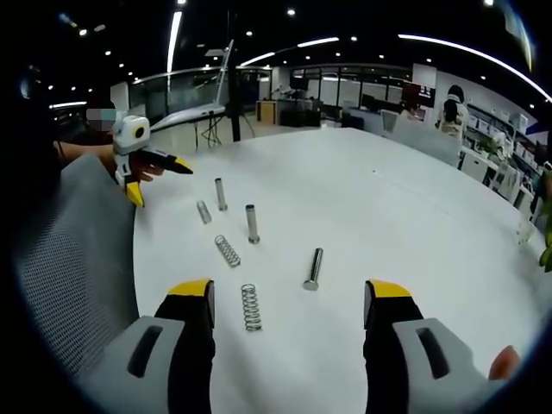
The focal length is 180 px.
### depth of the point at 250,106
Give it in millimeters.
Around 5101mm.

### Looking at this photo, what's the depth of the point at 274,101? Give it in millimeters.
It's roughly 4625mm from the lens.

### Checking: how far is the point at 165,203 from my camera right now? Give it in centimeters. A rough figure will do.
33cm.

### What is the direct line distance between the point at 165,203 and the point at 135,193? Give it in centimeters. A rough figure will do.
roughly 12cm

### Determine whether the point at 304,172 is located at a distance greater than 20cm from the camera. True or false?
True

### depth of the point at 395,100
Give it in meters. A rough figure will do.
It's about 3.39m away.

